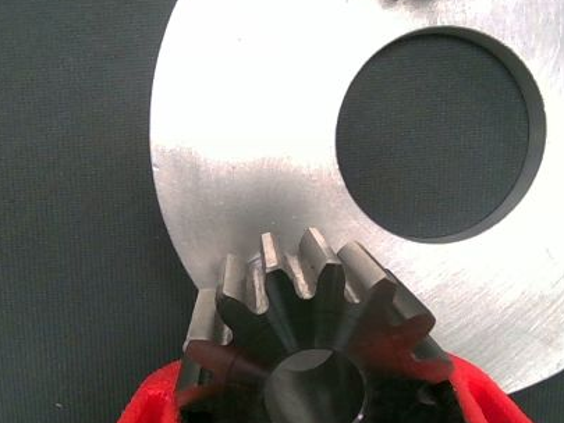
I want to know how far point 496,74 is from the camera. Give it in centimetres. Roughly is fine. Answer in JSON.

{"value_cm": 14}

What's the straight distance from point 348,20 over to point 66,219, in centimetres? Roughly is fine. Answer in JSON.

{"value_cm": 8}

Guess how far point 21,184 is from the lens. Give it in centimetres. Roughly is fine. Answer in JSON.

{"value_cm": 13}

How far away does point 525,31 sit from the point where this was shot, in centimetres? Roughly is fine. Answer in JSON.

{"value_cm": 13}

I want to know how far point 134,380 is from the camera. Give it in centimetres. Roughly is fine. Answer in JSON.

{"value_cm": 14}

